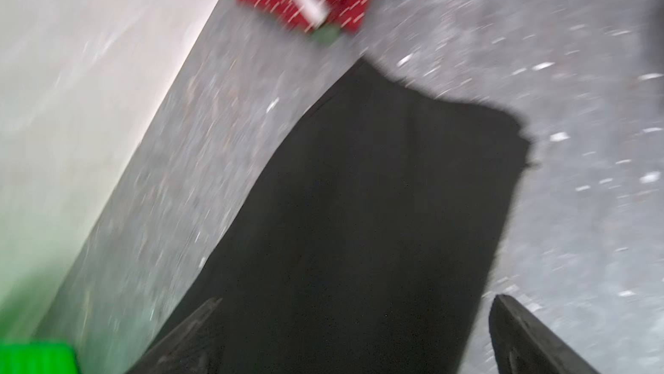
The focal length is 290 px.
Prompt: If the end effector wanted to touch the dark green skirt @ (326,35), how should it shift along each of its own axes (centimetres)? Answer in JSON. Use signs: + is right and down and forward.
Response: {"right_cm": -3.3, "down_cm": -6.0, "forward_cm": 25.6}

